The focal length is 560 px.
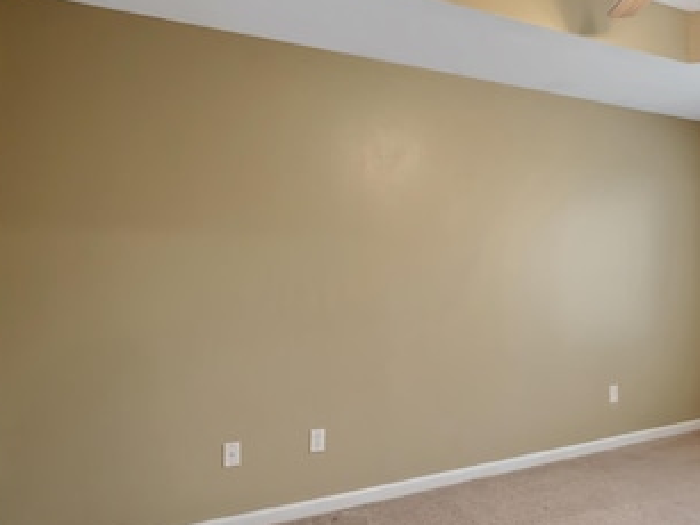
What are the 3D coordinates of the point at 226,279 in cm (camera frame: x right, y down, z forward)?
(-53, 9, 293)

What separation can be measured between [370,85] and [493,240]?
113cm

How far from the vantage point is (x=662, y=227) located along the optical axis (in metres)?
3.72

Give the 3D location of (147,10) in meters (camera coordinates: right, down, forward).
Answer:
(-0.82, -1.11, 2.81)

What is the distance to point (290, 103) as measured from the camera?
2995 mm

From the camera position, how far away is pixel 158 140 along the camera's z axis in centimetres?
286

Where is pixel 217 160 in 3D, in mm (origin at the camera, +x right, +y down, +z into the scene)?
(-563, -476, 2909)

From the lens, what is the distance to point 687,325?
149 inches

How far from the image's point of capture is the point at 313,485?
3.00 meters

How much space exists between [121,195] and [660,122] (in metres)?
3.44

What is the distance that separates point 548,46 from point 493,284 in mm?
1387

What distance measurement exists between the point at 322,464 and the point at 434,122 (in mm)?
1973

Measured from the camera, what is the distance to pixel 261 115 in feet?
9.71

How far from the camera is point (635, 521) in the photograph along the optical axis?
2494 millimetres

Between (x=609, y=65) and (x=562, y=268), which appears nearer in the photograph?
(x=609, y=65)

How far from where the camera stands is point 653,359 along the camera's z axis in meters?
3.67

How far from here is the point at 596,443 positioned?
3501 millimetres

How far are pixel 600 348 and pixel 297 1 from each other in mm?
2765

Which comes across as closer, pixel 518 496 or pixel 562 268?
pixel 518 496

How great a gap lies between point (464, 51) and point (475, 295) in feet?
4.51

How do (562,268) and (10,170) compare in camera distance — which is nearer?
(10,170)
